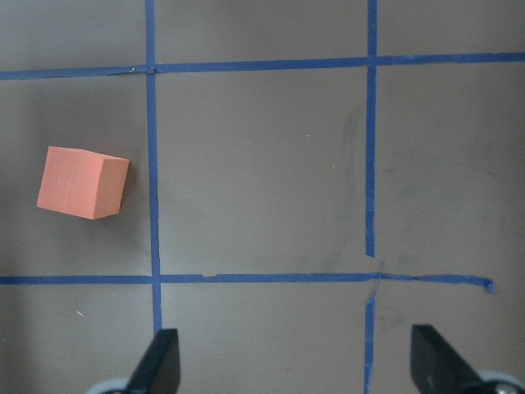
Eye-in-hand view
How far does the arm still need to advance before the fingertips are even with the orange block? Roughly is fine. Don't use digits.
twenty-two centimetres
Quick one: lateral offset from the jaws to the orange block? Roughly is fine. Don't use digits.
nineteen centimetres left
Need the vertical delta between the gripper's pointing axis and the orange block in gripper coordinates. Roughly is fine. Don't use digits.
five centimetres up
